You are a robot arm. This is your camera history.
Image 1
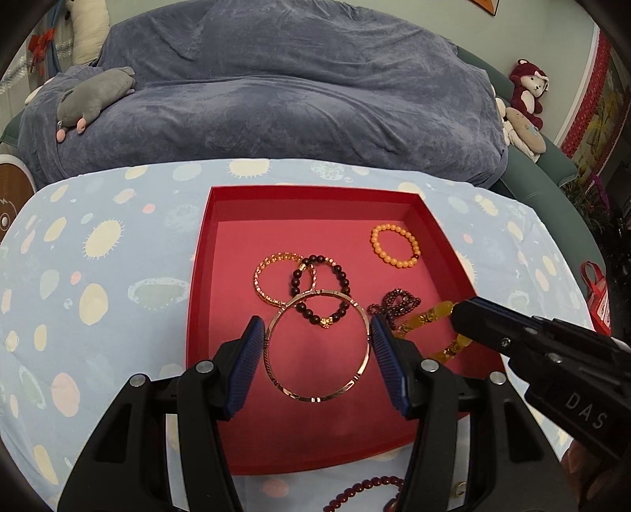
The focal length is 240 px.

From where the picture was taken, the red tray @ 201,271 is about 0.179 meters away.
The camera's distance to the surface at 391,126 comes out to 0.733 meters.
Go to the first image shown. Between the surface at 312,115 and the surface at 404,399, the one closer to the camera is the surface at 404,399.
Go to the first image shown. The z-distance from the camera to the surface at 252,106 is 0.635 meters.
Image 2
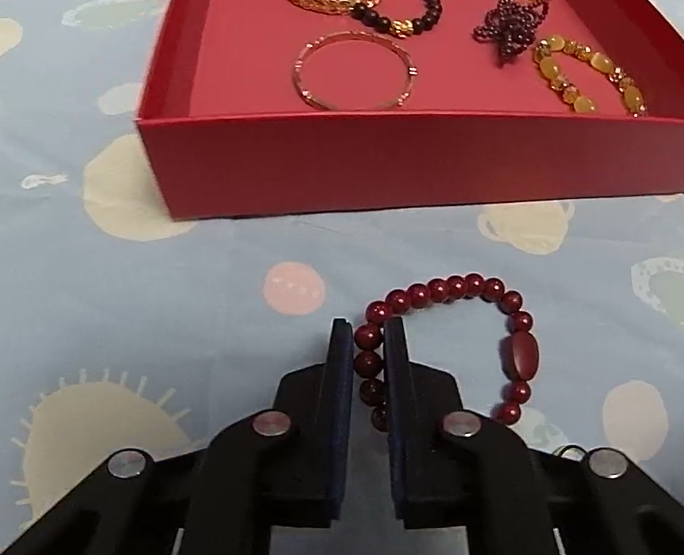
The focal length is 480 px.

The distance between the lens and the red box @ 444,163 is 0.147 meters.
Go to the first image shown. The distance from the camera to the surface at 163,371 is 0.154 meters.
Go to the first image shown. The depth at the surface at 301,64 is 0.812 meters.
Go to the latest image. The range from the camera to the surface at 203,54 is 0.198 meters.
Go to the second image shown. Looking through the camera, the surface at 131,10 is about 0.216 meters away.
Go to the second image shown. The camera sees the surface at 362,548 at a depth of 0.119 meters.
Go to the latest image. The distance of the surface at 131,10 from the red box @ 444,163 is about 0.200 meters.
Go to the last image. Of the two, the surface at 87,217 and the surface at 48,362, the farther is the surface at 87,217.
